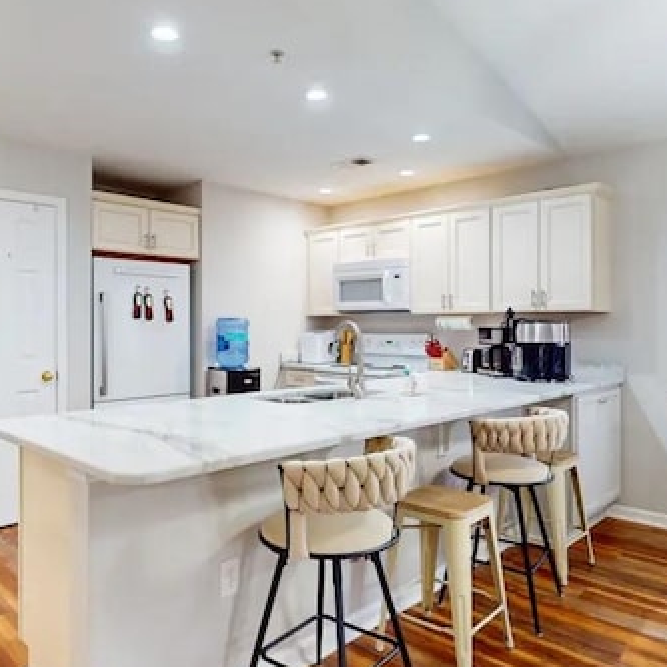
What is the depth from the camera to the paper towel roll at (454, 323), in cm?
471.9
